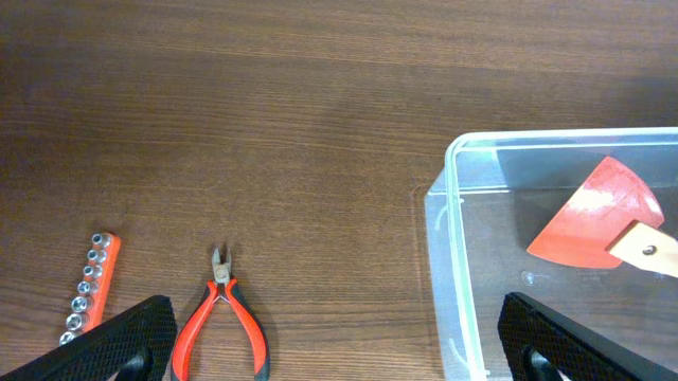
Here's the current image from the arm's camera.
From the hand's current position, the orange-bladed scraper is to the right.
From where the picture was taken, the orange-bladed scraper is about 28.3 centimeters away.
